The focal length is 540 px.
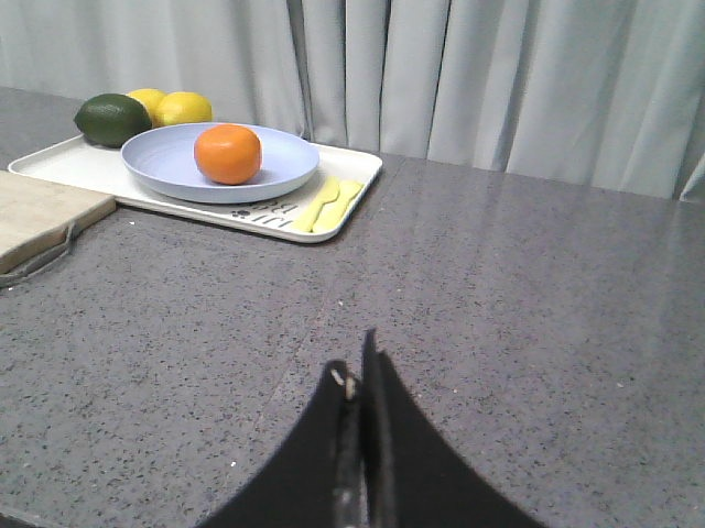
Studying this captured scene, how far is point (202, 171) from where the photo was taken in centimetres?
59.8

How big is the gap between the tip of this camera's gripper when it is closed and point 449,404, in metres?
0.257

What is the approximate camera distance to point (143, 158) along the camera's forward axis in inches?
25.35

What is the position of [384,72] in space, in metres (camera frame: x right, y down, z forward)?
(0.050, -0.250, 0.758)

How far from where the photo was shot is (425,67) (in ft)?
2.397

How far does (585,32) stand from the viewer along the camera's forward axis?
0.665m

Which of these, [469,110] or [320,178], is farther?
[469,110]

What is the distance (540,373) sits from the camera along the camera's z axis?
39.2 cm

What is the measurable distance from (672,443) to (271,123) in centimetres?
67.4

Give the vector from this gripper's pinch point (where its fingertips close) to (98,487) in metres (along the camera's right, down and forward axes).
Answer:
(-0.132, 0.090, 0.165)

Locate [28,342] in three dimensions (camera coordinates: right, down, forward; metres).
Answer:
(-0.218, 0.062, 0.372)

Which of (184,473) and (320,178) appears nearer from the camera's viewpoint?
(184,473)

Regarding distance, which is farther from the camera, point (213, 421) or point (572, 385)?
point (572, 385)

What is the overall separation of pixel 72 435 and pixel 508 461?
25.1 cm

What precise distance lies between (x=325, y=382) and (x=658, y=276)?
0.534 meters

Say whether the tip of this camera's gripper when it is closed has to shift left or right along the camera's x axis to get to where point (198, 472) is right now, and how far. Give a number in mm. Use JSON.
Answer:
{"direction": "left", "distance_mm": 84}

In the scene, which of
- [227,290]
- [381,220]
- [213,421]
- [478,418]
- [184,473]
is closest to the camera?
[184,473]

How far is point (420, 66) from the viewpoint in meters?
0.732

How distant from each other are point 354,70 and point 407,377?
514 mm

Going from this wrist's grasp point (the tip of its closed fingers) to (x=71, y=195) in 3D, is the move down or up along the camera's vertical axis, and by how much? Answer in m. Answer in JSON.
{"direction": "up", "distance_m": 0.087}

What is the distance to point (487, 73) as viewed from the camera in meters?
0.733

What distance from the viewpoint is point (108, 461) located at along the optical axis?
29.6 centimetres

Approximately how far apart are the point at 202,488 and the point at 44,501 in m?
0.076

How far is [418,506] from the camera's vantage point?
0.064 metres

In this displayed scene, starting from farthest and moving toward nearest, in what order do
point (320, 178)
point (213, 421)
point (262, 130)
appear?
point (262, 130), point (320, 178), point (213, 421)

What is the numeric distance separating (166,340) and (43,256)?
0.505ft

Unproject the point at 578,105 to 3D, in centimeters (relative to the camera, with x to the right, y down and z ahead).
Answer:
(29.7, -18.9, 70.6)
